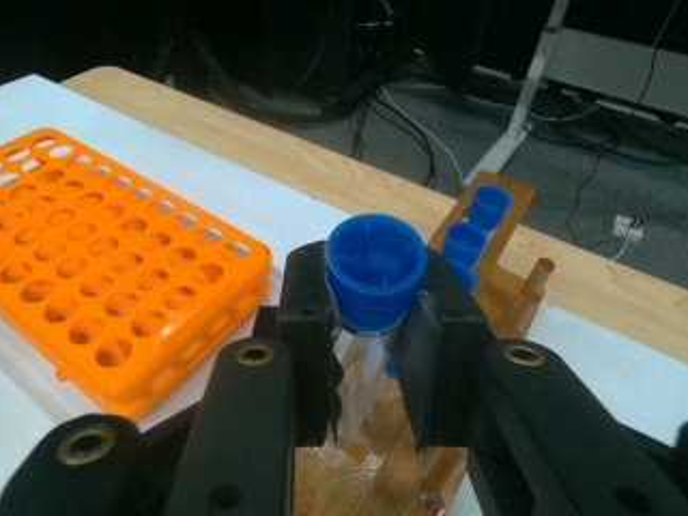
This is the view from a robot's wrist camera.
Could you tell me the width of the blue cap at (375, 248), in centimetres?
approximately 1.4 centimetres
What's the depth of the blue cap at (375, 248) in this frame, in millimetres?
approximately 77 millimetres
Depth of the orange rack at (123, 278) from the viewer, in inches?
approximately 10.5 inches
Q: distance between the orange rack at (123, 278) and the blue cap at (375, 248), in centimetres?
approximately 22.6 centimetres
